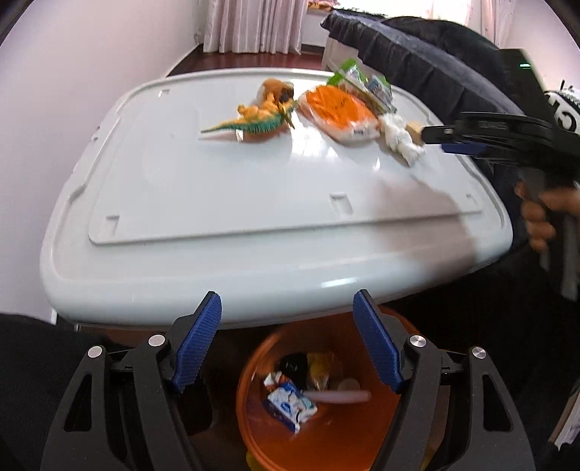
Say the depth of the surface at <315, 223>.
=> 20.3 cm or so.
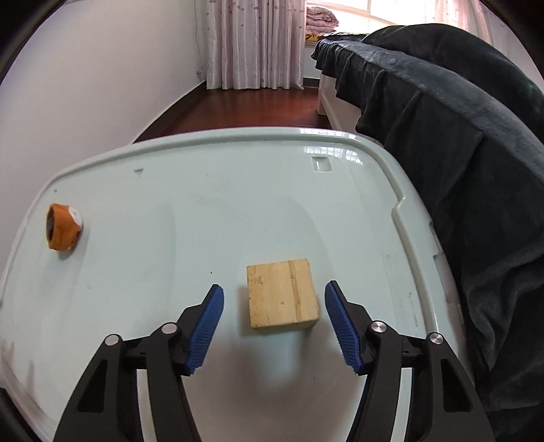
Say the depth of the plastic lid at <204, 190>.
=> 19.4 cm or so.
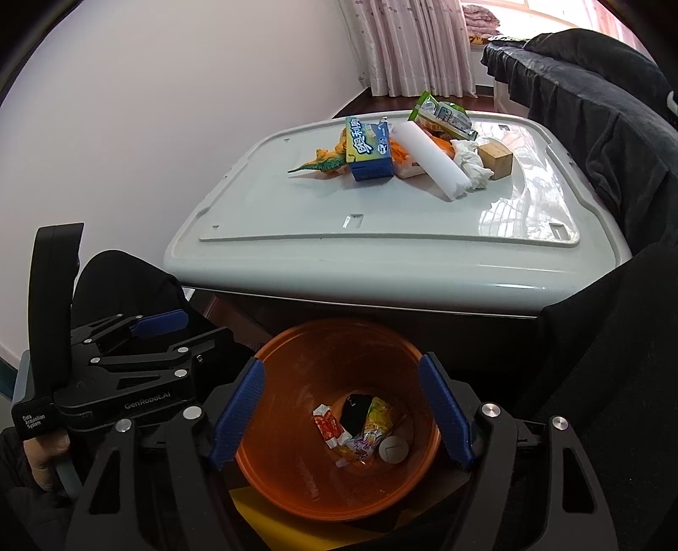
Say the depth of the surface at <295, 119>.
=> 101.9 cm or so.
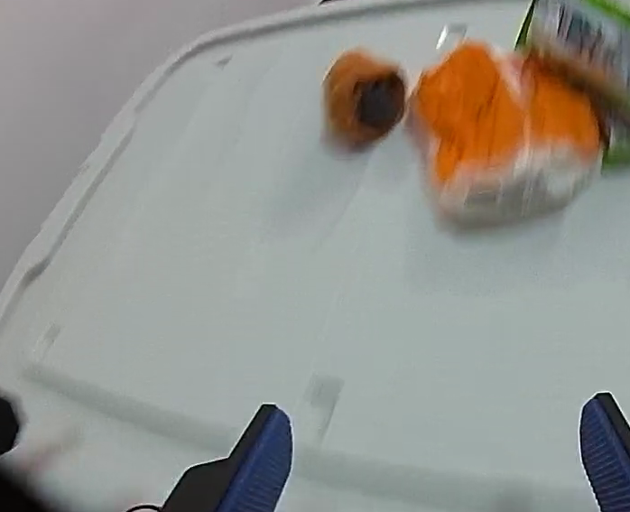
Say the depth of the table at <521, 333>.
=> 21.9 cm or so.
